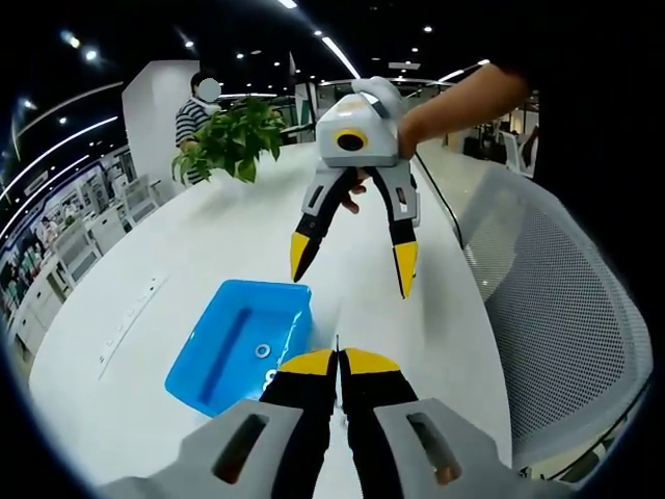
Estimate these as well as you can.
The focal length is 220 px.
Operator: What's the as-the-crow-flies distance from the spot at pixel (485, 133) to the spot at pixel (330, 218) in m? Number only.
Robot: 5.614
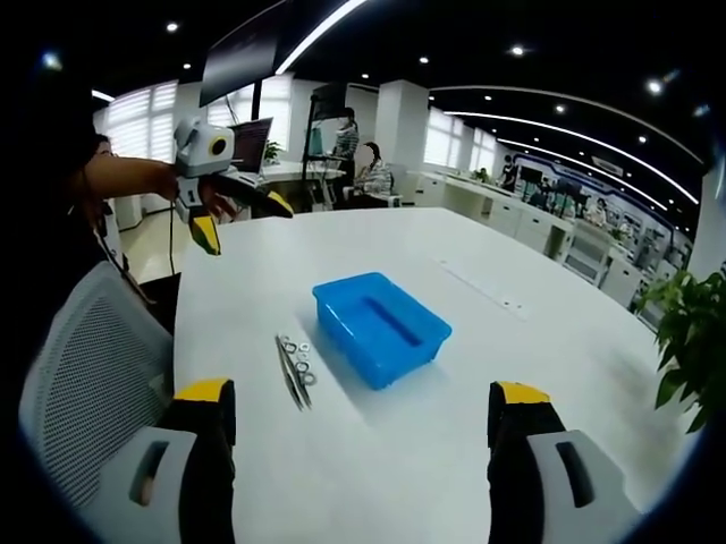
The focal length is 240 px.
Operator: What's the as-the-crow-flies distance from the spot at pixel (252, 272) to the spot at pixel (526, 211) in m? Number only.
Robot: 2.592
